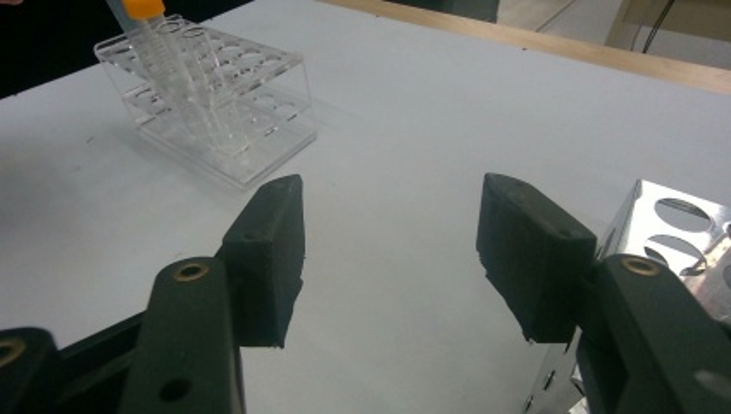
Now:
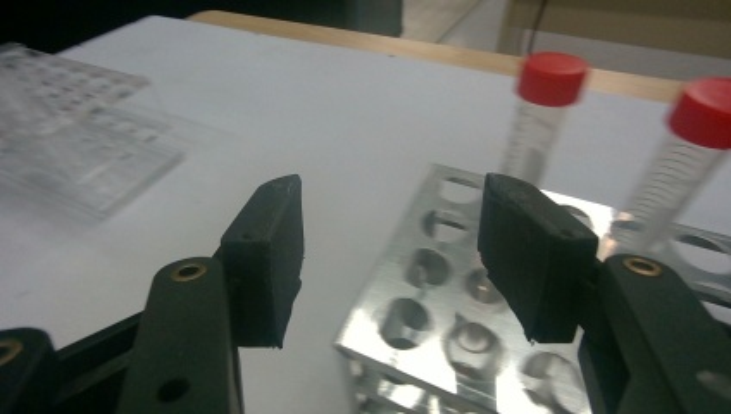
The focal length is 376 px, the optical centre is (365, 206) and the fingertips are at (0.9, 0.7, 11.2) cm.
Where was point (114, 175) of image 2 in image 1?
[255, 149]
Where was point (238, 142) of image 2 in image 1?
[368, 127]
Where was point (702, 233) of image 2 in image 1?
out of view
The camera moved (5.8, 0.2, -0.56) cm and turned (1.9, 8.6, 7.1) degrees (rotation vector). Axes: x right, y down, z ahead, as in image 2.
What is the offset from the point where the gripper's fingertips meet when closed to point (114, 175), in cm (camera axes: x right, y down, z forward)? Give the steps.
Same point in image 1: (255, 149)
Lens distortion: small
Corrected for the turn = (255, 149) rotated by (-1.9, -8.6, -7.1) degrees = (185, 177)
Parallax in x = 185 - 114 = 71 px
Pixels from centre = 185 - 365 = -180 px
Depth = (focal length * move right - pixels from centre * move ahead) / parallax = (376 * 5.8 - (-180) * (-0.56)) / 71 = (2180.8 - 100.8) / 71 = 2080 / 71 = 29.3 cm
Right of the camera ~ -19.7 cm
Down from the camera ~ -2.5 cm
Offset = (right, down, depth) - fingertips = (-19.7, -2.5, 29.3) - (0.9, 0.7, 11.2) = (-20.6, -3.2, 18.1) cm
Between the fingers? no
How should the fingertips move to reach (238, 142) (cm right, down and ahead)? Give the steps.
Same point in image 1: (368, 127)
Lens distortion: small
Corrected for the turn = (368, 127) rotated by (-1.9, -8.6, -7.1) degrees = (302, 143)
Parallax in x = 302 - 238 = 64 px
Pixels from centre = 302 - 365 = -63 px
Depth = (focal length * move right - pixels from centre * move ahead) / parallax = (376 * 5.8 - (-63) * (-0.56)) / 64 = (2180.8 - 35.28) / 64 = 2145.52 / 64 = 33.5 cm
Right of the camera = (x - centre x) * depth / focal length = (238 - 365) * 33.5 / 376 = -11.3 cm
Down from the camera = (y - centre y) * depth / focal length = (142 - 206) * 33.5 / 376 = -5.7 cm
Offset = (right, down, depth) - fingertips = (-11.3, -5.7, 33.5) - (0.9, 0.7, 11.2) = (-12.2, -6.4, 22.3) cm
Between the fingers? no
